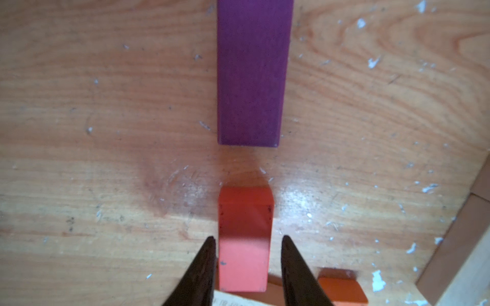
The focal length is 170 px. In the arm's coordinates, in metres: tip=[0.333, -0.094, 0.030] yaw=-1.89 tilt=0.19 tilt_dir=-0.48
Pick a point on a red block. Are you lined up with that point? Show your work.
Red block: at (243, 238)
Where the gripper would land: (248, 244)
Error right in the picture: about -0.003 m
Error up in the picture: about 0.008 m
Picture right, in the arm's axes = (cos(yaw), sin(yaw)) = (cos(-1.89), sin(-1.89)) = (-0.314, -0.949)
Picture up, in the arm's axes = (-sin(yaw), cos(yaw)) = (0.949, -0.314)
Move = error right * picture right + error up * picture up = -0.003 * (-0.314, -0.949) + 0.008 * (0.949, -0.314) = (0.009, 0.000) m
Goal = tip + move = (0.333, -0.094) + (0.009, 0.000) = (0.342, -0.094) m
Distance to move = sqrt(0.009^2 + 0.000^2) = 0.009 m
Lined up (within 0.02 m)? 0.009 < 0.02, so yes
